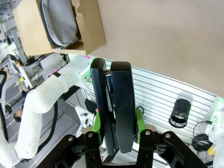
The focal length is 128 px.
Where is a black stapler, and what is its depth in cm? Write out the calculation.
Pixel: (116, 108)
Edges: (98, 107), (135, 102)
Size in pixels = sqrt((135 - 98)^2 + (107 - 102)^2) = 37 px
Real size: about 3.5 cm
Distance = focal length * real size / size in pixels = 128 * 3.5 / 37 = 12.1 cm
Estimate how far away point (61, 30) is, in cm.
34.2
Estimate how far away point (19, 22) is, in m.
0.385
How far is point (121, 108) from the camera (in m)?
0.119
